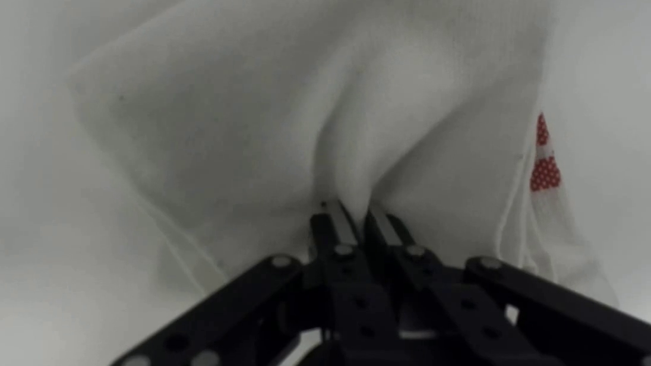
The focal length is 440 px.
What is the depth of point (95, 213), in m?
0.182
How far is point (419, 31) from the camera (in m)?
0.150
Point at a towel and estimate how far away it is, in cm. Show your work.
Location: (314, 86)
Opposite edges: (90, 136), (549, 136)
Span in the image = 549 − 90 = 459 px
Actual span ≈ 17.3 cm
Depth = focal length × actual span ÷ span in the image = 440 × 17.3 ÷ 459 = 16.6 cm
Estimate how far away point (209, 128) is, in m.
0.163
